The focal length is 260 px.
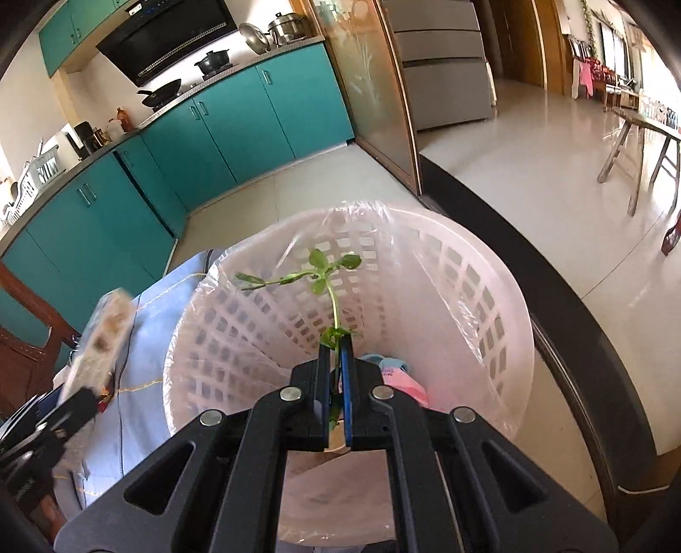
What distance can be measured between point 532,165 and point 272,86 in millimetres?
1553

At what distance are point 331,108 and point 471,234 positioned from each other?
161.7 cm

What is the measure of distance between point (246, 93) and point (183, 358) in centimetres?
161.0

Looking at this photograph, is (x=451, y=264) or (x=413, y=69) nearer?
(x=451, y=264)

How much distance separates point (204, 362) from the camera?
0.20m

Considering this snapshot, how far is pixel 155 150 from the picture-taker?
126.0cm

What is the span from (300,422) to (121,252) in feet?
4.16

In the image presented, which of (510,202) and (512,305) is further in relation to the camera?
(510,202)

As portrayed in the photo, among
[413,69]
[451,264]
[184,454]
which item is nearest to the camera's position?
[184,454]

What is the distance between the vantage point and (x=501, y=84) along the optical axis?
7.728ft

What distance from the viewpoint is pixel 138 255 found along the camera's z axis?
1002mm

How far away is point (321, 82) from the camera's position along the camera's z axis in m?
1.29

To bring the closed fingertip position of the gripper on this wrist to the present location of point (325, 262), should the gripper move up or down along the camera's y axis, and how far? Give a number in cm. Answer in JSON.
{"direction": "up", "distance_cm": 4.5}

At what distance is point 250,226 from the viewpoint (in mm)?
1286

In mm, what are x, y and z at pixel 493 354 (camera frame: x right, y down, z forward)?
(112, 56, 157)

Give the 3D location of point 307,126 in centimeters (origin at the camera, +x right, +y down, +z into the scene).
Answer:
(-18.9, -95.5, 147.7)

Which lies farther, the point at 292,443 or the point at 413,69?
the point at 413,69

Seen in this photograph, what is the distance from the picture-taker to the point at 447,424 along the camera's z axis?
0.218 ft

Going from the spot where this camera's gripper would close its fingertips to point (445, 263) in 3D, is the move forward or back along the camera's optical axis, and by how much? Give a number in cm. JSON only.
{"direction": "forward", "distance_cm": 9.1}

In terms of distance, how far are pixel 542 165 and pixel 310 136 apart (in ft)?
4.71

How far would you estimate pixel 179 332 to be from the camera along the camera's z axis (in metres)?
0.21

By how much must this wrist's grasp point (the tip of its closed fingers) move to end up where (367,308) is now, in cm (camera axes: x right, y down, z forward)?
(3.5, 0.3, 18.7)

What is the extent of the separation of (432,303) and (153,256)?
1382 mm

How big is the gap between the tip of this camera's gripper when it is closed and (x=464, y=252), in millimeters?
133

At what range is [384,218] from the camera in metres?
0.24

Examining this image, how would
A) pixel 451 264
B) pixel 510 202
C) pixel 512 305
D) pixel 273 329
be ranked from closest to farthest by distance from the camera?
1. pixel 512 305
2. pixel 451 264
3. pixel 273 329
4. pixel 510 202

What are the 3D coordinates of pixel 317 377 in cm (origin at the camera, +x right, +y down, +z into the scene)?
(-0.7, 3.7, 9.1)
